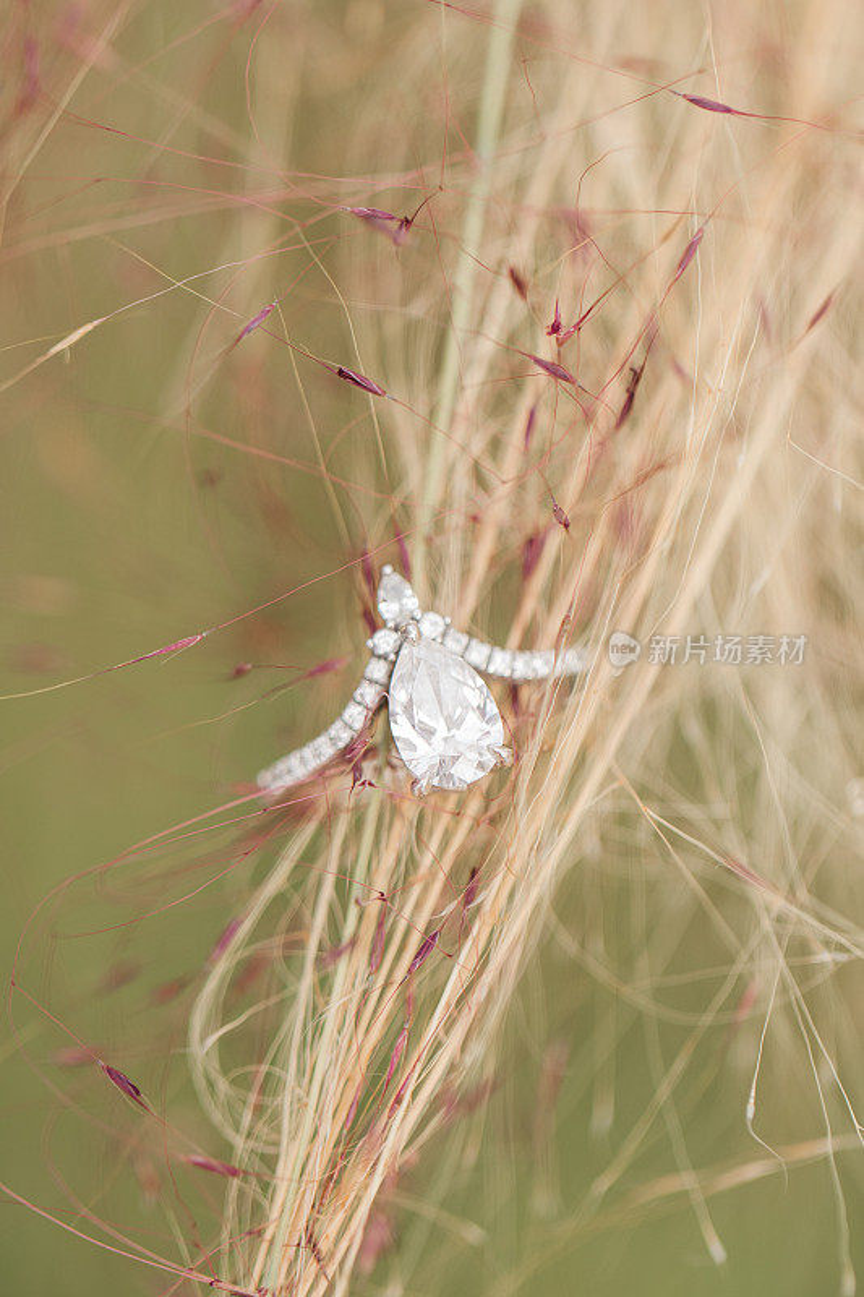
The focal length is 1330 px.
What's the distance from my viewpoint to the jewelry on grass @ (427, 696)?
Estimated at 7.6 centimetres.
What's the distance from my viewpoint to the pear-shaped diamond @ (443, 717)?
Estimated at 7.6 centimetres.
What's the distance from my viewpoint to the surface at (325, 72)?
Estimated at 7.7 centimetres.
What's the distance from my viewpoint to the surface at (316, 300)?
Estimated at 7.8 centimetres.
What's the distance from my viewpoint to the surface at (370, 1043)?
Estimated at 8.2 centimetres.
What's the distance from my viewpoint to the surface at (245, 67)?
Estimated at 7.6 centimetres.
